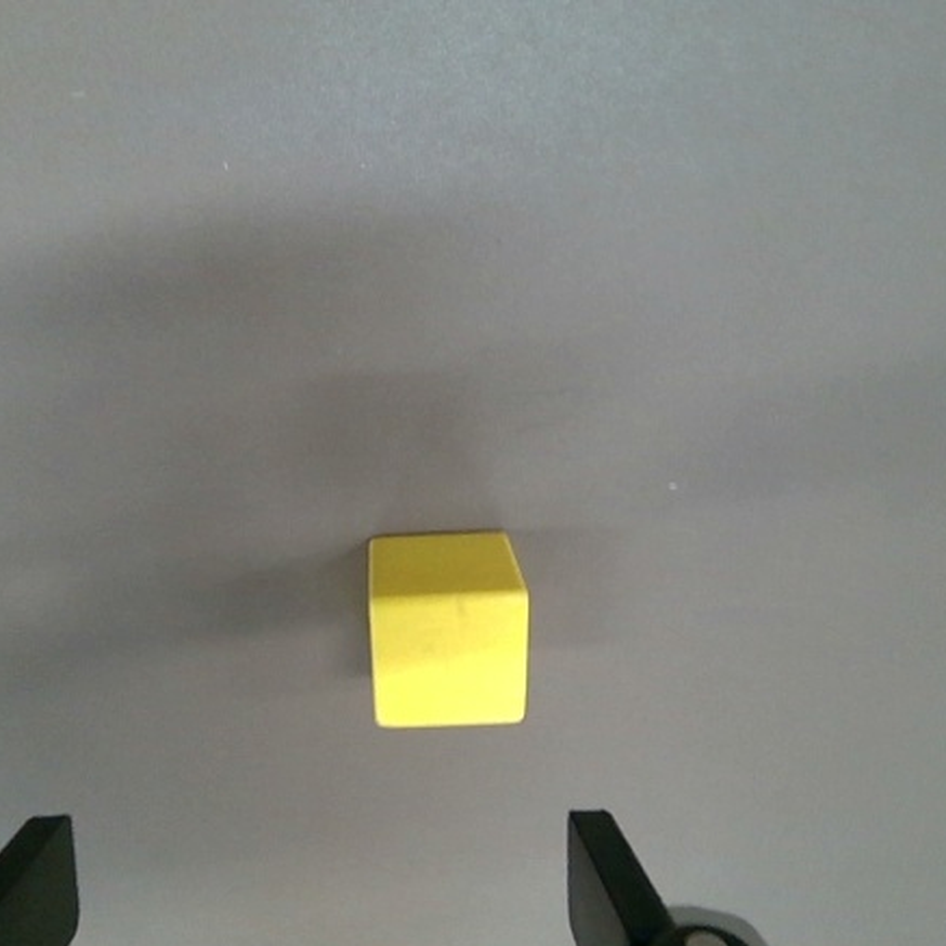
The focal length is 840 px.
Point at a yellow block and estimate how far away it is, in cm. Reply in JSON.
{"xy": [447, 594], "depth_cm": 26.2}
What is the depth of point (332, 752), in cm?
34.0
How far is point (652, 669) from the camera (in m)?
0.325
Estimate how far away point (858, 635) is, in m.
0.319
